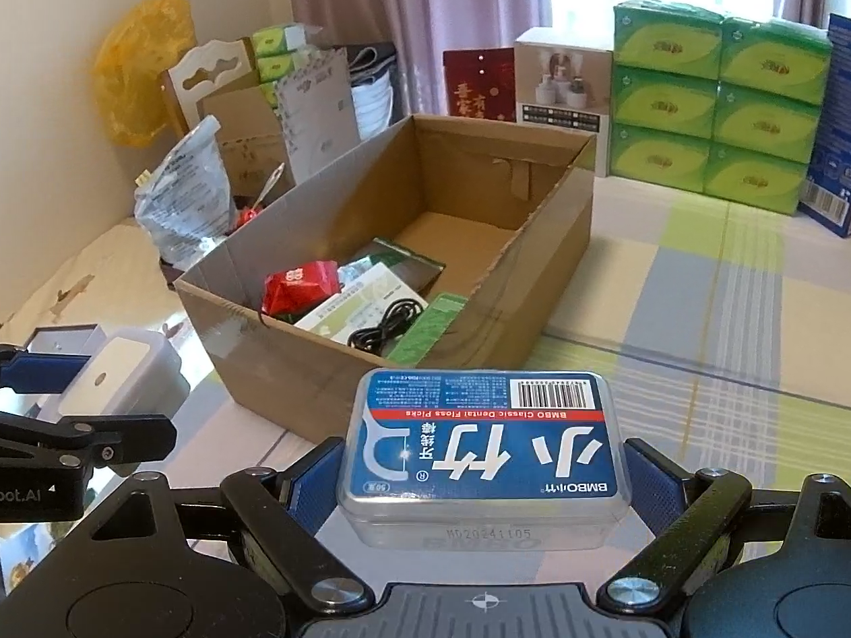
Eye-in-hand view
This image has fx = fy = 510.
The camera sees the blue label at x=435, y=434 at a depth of 5.1 inches.
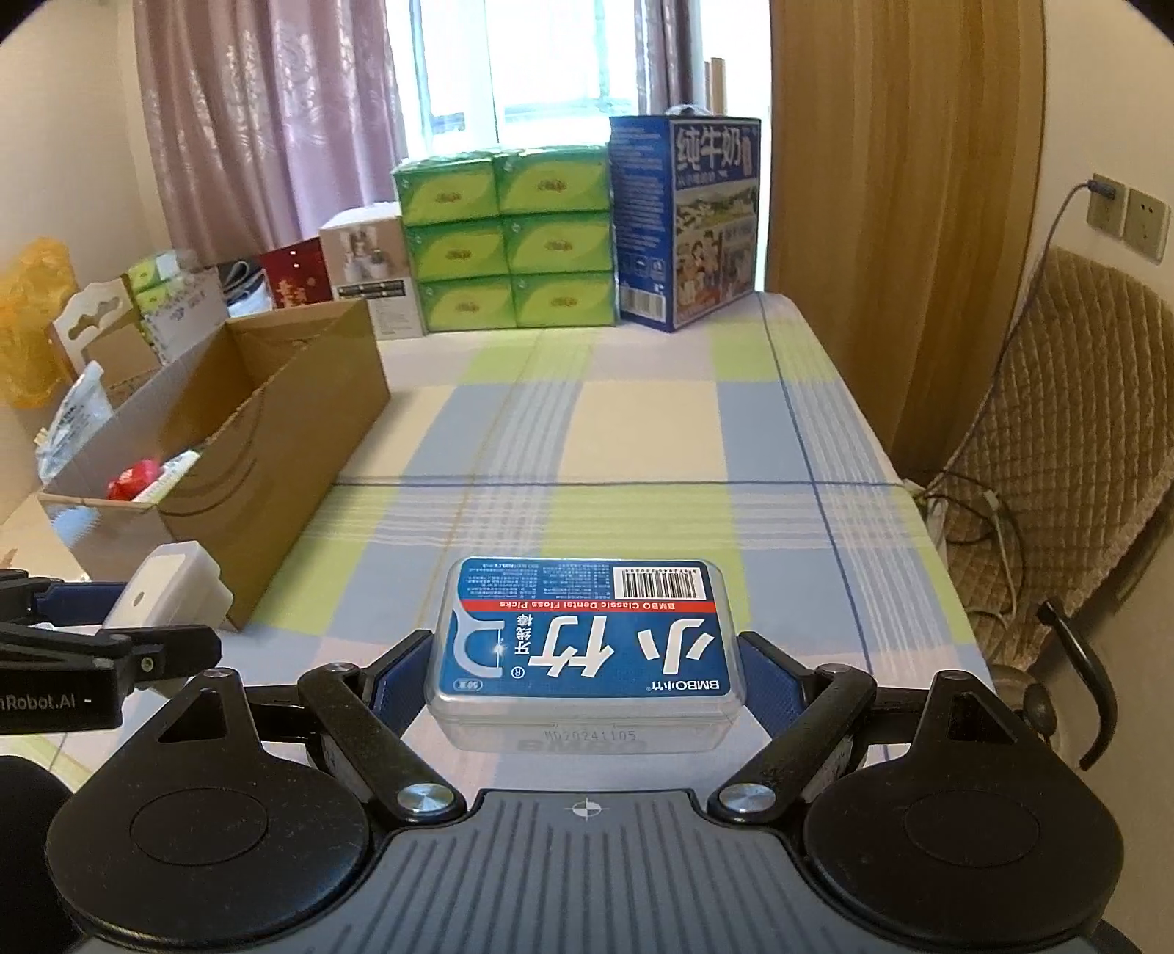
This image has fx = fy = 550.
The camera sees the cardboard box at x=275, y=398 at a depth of 15.2 inches.
